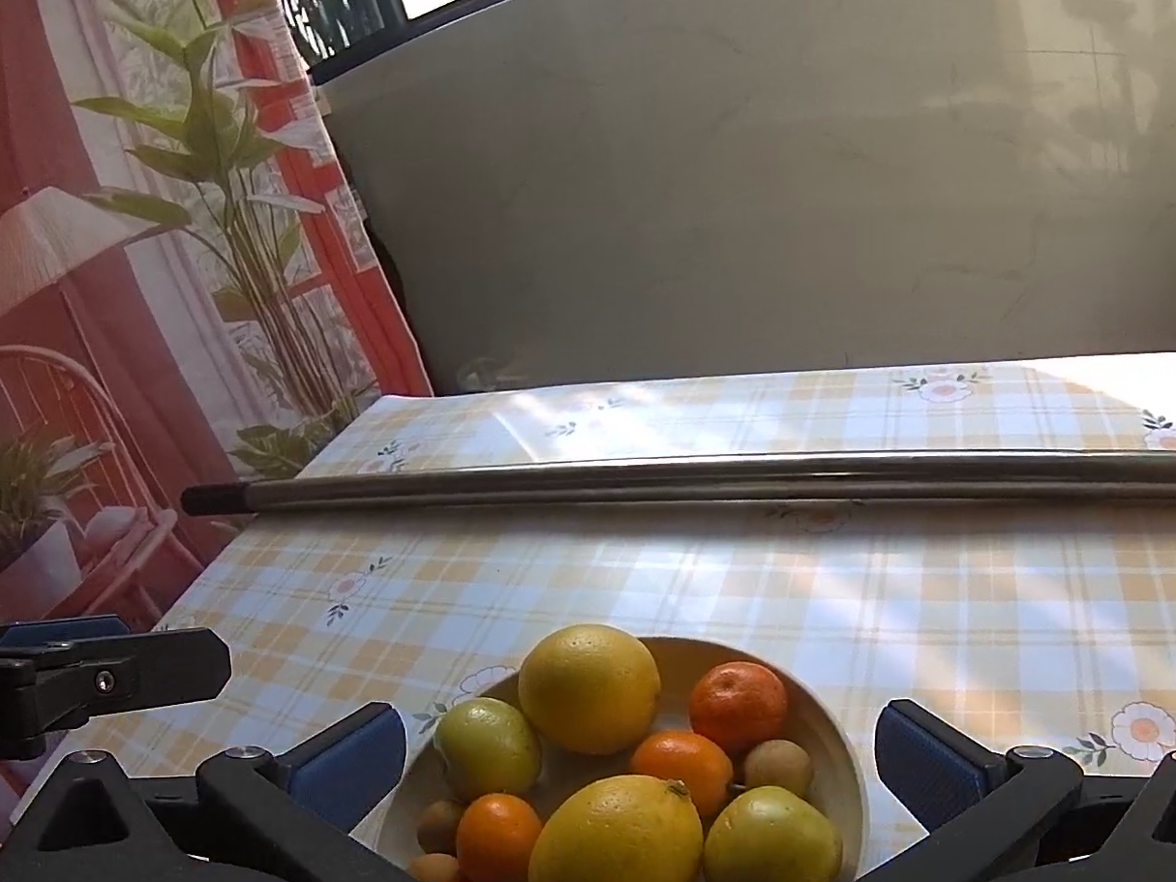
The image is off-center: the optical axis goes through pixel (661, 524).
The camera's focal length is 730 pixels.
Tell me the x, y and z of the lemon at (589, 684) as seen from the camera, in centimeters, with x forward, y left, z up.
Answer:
(30.5, 2.1, -6.2)
